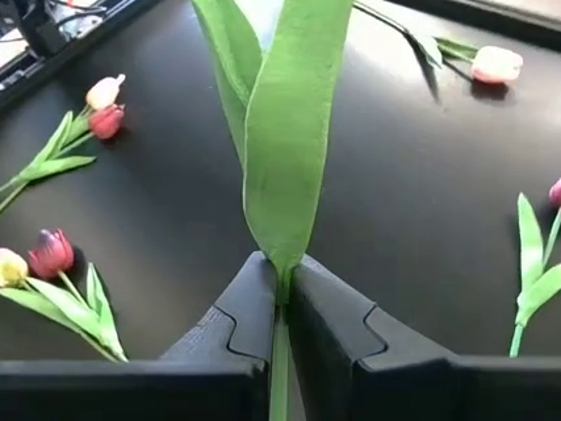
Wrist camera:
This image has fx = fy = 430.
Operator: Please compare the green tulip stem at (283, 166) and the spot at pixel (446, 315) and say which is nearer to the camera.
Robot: green tulip stem at (283, 166)
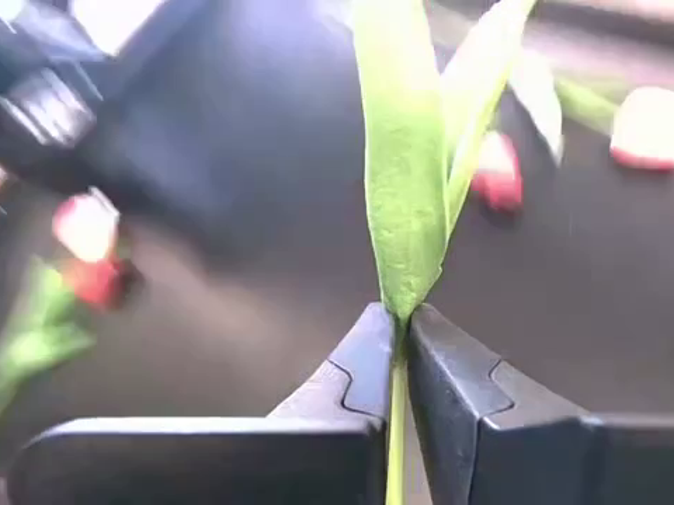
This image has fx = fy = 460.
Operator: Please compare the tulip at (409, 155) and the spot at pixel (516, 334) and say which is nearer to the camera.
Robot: tulip at (409, 155)
